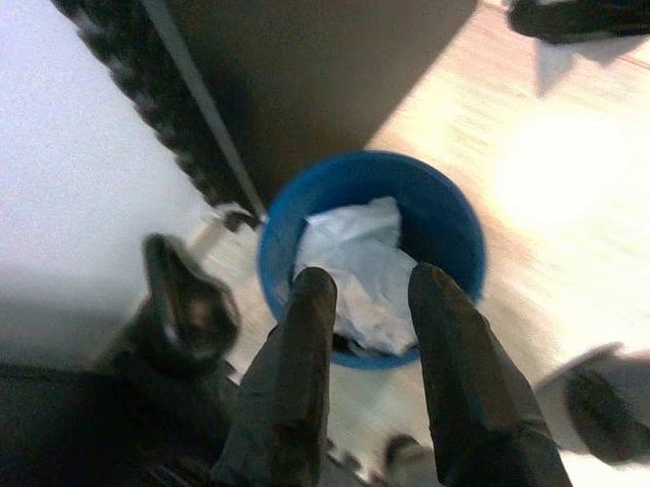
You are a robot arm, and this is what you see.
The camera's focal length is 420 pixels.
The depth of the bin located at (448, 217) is 0.607 m.
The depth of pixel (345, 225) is 0.674 m.
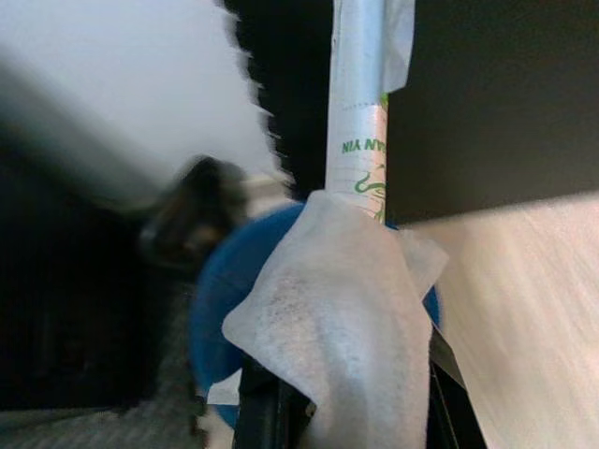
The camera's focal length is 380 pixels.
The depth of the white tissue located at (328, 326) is 0.067 m.
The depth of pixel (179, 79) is 0.543 m.
